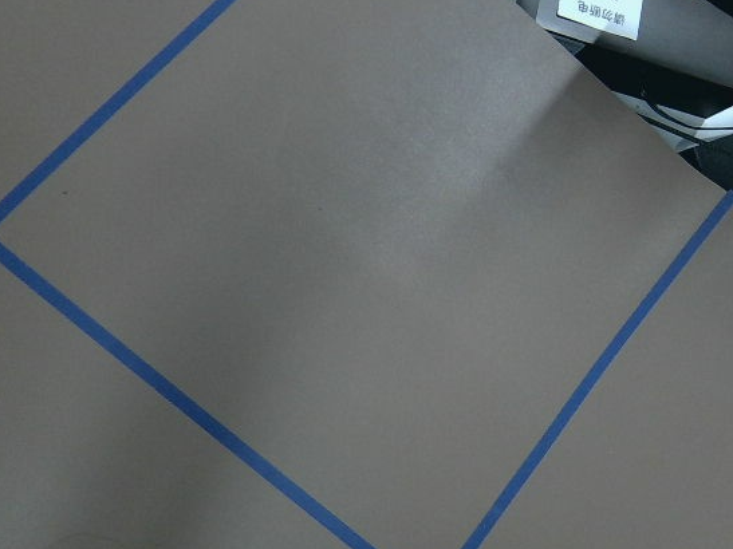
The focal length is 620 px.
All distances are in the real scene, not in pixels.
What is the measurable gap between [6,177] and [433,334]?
0.31m

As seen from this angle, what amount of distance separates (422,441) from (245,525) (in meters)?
0.13

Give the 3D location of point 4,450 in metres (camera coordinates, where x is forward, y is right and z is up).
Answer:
(0.409, -0.233, -0.114)

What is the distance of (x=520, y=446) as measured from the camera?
461 millimetres

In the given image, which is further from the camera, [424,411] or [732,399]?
[732,399]

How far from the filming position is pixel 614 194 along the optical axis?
49.0 centimetres

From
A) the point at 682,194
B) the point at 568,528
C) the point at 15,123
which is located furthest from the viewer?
the point at 682,194

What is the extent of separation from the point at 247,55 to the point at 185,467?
29.5cm

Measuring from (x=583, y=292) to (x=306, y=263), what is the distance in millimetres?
217

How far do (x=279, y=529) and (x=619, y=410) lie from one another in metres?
0.27

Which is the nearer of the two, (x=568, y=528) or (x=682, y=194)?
(x=568, y=528)

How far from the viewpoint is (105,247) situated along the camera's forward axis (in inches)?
16.90

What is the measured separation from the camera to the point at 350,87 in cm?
46.5

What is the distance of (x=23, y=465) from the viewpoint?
16.15 inches

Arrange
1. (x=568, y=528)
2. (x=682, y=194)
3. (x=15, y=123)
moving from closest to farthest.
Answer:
(x=15, y=123) → (x=568, y=528) → (x=682, y=194)

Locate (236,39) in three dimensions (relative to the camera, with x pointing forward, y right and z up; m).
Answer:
(0.455, -0.095, 0.173)

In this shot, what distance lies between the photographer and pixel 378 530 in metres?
0.44

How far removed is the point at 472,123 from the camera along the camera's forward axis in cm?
47.7

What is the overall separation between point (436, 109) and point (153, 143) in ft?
0.69

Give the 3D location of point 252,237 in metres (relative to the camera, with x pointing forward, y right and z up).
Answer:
(0.445, -0.081, 0.026)

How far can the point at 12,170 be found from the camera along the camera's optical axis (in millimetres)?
424

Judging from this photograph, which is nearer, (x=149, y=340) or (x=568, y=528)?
(x=149, y=340)

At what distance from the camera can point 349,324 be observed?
0.45 meters
